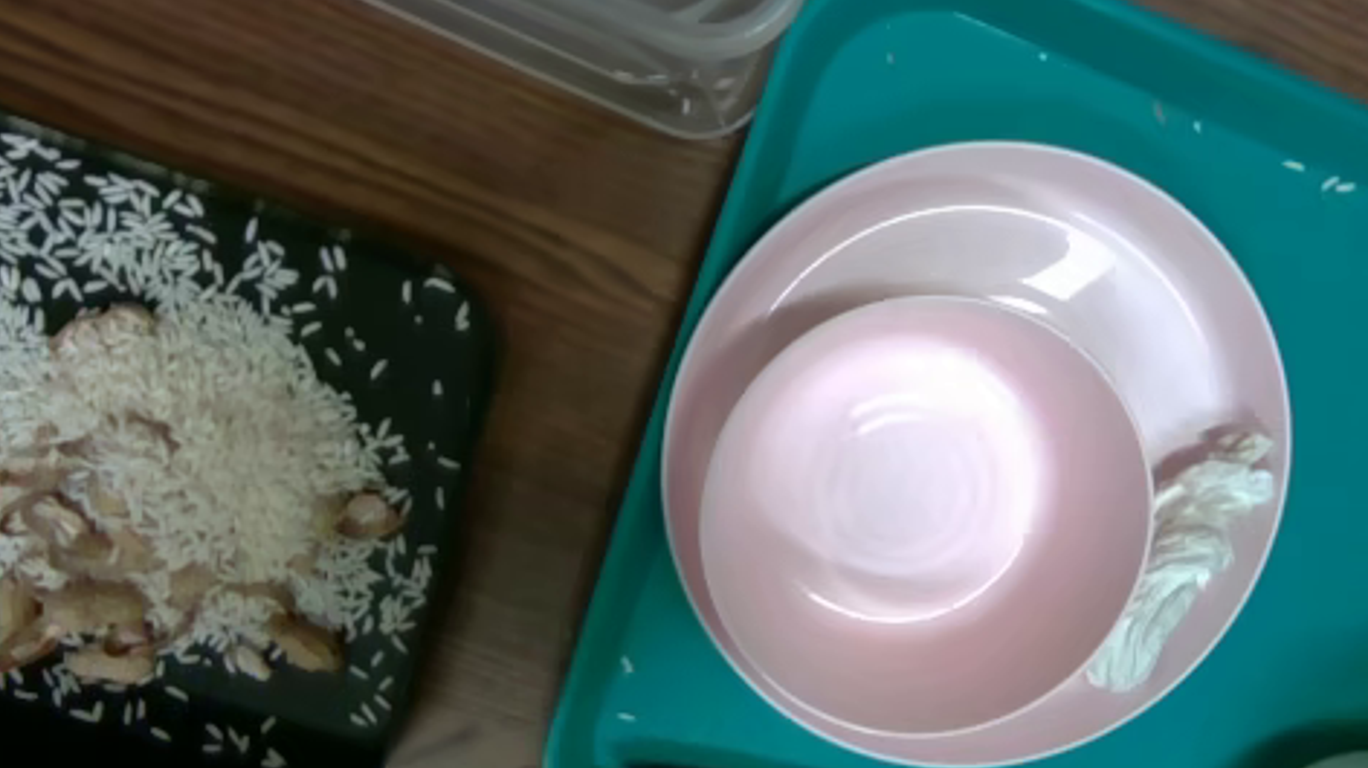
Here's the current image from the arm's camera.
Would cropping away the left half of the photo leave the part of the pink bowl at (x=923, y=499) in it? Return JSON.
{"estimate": "yes"}
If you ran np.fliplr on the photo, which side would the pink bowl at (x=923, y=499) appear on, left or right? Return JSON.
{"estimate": "left"}
